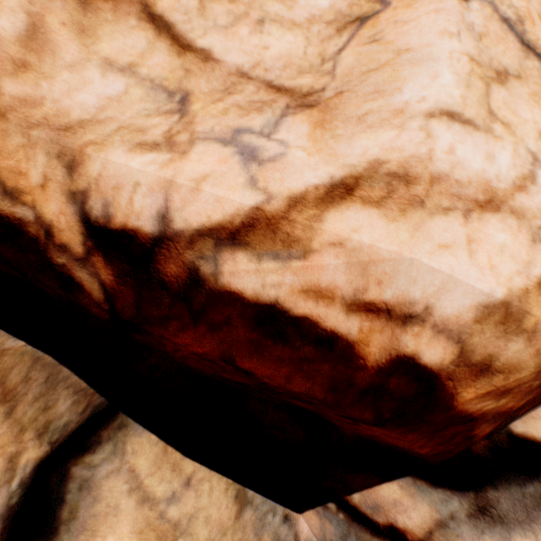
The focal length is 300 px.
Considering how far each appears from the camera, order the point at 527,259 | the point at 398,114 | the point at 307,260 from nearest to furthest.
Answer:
the point at 307,260 < the point at 527,259 < the point at 398,114

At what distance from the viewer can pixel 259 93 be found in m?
3.15

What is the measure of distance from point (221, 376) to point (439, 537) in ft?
9.25

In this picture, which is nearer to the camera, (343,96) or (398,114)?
(398,114)

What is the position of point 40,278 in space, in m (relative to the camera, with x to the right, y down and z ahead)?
(-2.16, 0.07, 2.82)

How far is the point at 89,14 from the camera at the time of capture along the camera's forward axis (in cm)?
282

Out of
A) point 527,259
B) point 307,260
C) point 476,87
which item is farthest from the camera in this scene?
point 476,87

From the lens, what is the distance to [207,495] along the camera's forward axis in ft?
13.1

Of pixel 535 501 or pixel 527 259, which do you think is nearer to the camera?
pixel 527 259

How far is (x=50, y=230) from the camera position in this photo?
2726 mm

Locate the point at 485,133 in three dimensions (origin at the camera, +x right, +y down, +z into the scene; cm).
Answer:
(201, -129, 281)

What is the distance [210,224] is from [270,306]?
2.70 feet

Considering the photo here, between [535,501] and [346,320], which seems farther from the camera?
[535,501]

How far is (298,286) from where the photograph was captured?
93.5 inches

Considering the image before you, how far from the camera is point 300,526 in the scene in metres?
4.18

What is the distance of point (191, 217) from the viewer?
2.43 m

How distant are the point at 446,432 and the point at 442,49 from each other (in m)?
3.74

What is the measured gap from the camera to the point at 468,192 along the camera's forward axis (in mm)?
2496

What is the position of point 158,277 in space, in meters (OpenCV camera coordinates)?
(-0.96, 0.06, 2.59)

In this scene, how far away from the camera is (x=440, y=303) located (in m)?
2.27

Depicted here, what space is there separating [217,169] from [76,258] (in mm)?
1527

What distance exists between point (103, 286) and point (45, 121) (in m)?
1.57

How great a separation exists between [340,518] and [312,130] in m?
4.62
